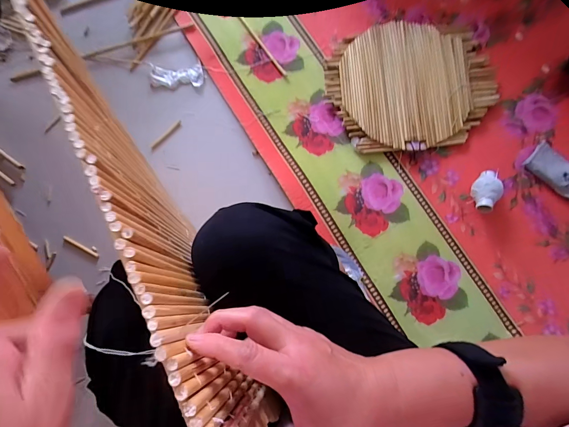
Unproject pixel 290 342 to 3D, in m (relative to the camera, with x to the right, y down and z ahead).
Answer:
(0.004, 0.095, 0.228)

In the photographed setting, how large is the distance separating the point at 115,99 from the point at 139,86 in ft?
0.221

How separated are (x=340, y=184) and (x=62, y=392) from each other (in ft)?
2.100

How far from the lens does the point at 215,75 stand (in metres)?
0.784

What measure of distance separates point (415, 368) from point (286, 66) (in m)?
0.743

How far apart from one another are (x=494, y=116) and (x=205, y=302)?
0.806 meters

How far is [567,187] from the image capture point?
2.233 ft

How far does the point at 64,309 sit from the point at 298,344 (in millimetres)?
150

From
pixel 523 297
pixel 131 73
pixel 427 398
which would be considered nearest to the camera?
pixel 427 398

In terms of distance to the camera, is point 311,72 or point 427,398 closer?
point 427,398

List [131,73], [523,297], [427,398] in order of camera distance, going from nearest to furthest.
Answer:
1. [427,398]
2. [523,297]
3. [131,73]

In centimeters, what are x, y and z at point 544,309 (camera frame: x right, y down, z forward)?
(57.2, 21.2, 67.7)

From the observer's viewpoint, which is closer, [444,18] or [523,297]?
[523,297]

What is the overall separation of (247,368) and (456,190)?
0.687 meters

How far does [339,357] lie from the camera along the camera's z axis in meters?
0.236

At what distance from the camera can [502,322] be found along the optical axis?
0.682 metres

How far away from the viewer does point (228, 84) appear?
2.552 ft

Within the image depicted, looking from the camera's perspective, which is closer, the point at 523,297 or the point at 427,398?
the point at 427,398

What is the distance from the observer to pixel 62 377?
15.1cm

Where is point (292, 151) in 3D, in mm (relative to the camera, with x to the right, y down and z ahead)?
(20, -149, 740)

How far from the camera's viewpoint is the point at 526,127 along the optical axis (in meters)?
0.754

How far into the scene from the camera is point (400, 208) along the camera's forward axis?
2.362ft

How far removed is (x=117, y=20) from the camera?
0.803 meters
